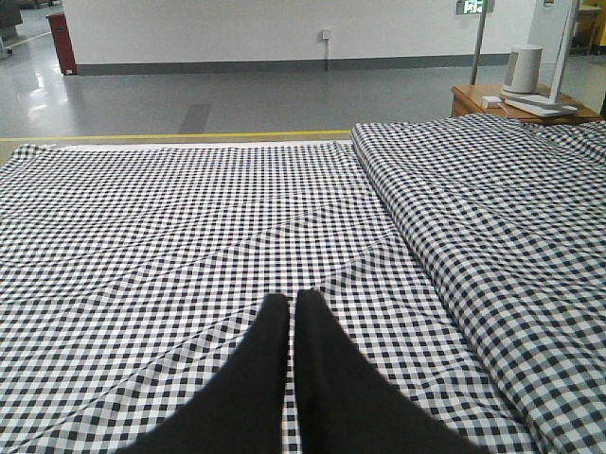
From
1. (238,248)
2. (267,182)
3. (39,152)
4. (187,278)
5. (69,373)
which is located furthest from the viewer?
(39,152)

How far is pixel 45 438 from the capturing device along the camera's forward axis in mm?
570

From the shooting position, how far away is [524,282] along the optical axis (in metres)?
0.694

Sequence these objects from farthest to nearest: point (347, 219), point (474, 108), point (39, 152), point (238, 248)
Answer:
point (474, 108) > point (39, 152) > point (347, 219) > point (238, 248)

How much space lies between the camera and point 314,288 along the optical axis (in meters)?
0.814

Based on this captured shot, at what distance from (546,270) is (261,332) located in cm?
75.8

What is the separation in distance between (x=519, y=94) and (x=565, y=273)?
1.345 metres

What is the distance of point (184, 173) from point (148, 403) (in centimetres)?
76.4

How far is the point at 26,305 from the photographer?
80.8 cm

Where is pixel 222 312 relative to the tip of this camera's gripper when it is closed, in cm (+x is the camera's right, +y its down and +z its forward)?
(-11.8, 14.6, 66.2)

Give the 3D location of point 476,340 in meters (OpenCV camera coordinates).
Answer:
(0.259, 0.188, 0.666)

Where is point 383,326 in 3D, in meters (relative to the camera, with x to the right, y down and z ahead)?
(0.144, 0.190, 0.745)

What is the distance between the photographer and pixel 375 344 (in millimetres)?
712

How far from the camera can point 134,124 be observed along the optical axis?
337.4cm

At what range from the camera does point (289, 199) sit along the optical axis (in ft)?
3.739

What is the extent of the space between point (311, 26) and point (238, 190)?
377.1cm

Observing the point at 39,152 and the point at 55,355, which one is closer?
the point at 55,355

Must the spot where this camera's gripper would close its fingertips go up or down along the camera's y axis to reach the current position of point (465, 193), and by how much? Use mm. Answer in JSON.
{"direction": "up", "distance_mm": 59}

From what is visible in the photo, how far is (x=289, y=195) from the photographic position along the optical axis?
115.6 cm

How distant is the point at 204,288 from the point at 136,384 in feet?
0.735

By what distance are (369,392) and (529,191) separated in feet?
3.312

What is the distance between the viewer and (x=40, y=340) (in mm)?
730

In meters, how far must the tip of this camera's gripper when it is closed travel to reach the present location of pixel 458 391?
0.595

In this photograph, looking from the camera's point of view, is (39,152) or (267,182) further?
(39,152)

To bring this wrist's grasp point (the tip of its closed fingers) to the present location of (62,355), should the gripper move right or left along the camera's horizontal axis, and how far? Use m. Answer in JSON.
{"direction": "left", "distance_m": 0.343}

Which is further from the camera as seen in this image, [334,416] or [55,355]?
[55,355]

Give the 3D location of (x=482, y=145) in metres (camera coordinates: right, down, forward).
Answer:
(0.478, -0.156, 1.189)
